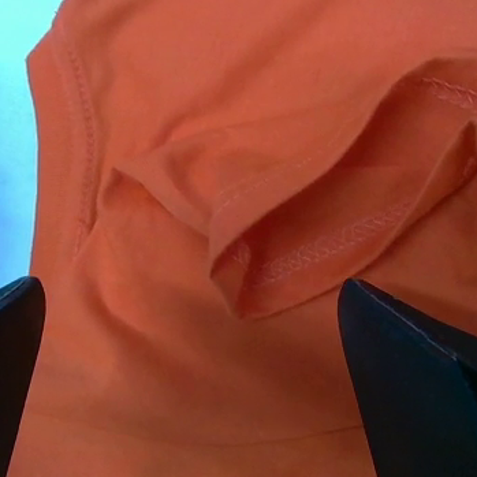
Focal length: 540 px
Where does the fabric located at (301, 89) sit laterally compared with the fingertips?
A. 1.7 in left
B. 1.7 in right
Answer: B.
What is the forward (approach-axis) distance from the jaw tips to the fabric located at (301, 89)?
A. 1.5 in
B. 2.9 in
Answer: B.
